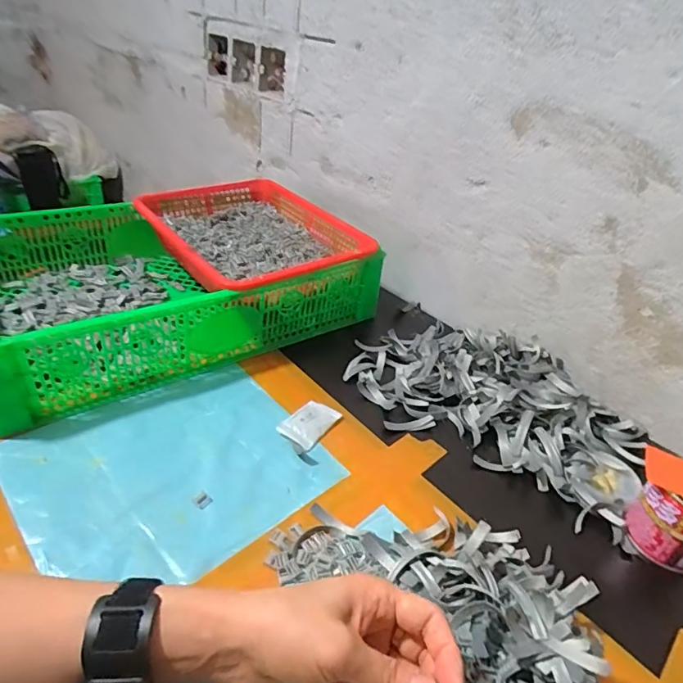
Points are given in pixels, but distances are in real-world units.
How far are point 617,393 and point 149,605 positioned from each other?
0.523m

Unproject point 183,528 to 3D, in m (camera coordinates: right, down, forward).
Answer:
(-0.127, 0.150, 0.389)

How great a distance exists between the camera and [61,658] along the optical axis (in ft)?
0.876

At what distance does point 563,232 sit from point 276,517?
43.7 cm

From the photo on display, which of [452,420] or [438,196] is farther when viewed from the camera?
[438,196]

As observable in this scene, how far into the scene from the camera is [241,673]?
0.270 meters

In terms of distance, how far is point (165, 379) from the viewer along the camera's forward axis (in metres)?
0.526

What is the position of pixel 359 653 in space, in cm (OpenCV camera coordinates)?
(1.0, 16.7, 25.9)

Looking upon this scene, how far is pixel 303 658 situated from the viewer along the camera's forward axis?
25.4 centimetres

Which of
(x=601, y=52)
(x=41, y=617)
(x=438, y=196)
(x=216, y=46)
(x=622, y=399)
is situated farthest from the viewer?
(x=216, y=46)

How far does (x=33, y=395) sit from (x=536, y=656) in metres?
0.455

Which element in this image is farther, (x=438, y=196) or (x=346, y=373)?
(x=438, y=196)

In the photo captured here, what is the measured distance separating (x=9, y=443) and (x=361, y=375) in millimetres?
352

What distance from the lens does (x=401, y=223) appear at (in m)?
0.717

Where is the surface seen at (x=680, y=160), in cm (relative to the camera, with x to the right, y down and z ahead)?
(31.7, -17.0, 45.4)

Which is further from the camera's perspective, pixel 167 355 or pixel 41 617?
pixel 167 355

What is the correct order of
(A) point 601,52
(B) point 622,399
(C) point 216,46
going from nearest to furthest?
1. (A) point 601,52
2. (B) point 622,399
3. (C) point 216,46

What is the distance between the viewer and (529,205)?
573 mm

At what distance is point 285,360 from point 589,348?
36.2 centimetres

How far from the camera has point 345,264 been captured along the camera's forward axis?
607 millimetres

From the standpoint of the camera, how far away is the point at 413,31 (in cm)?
60.1

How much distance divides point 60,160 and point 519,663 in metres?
1.439

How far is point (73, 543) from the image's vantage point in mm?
364
